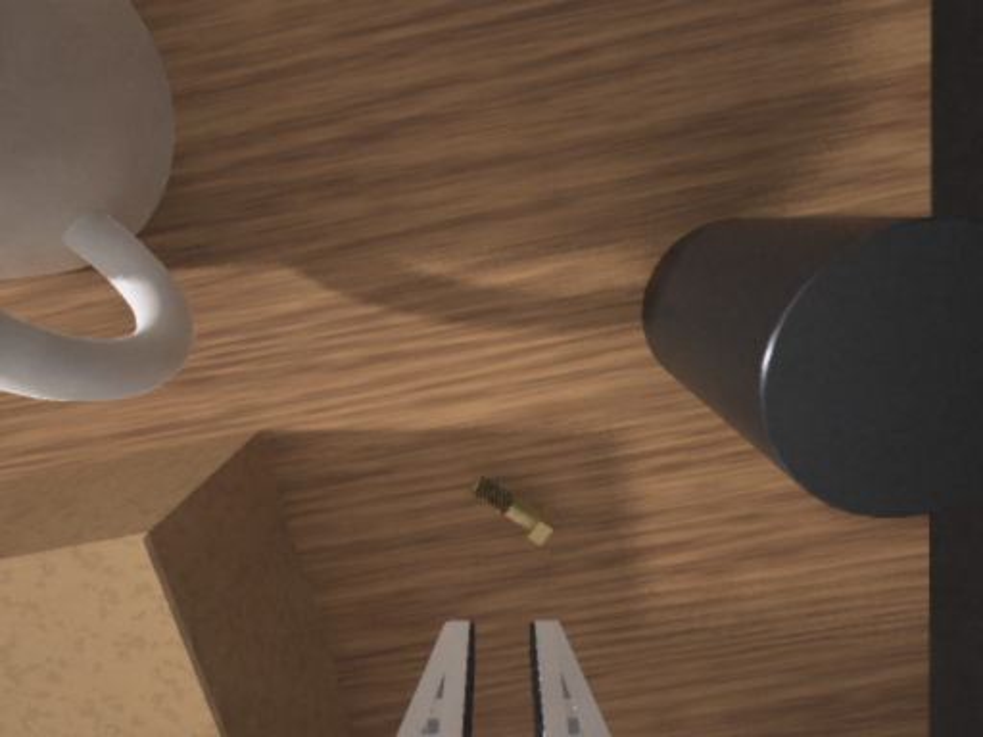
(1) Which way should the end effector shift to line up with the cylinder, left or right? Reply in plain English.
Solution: To bring the tool in line with the cylinder, nudge it right.
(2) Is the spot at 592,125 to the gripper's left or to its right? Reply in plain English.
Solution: Measured against the claw, the spot at 592,125 lies right.
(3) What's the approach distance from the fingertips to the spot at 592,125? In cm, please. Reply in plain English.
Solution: Counting only the direction the gripper points, the spot at 592,125 is ahead of the jaw tips by 5.7 cm.
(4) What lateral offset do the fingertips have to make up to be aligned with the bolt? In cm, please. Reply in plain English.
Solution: The arm's lateral step to align the jaws with the bolt is 0.4 cm right.
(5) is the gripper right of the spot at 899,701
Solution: nope
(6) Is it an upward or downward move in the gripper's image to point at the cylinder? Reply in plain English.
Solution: To line up on the cylinder, the camera view shows the gripper should go up.
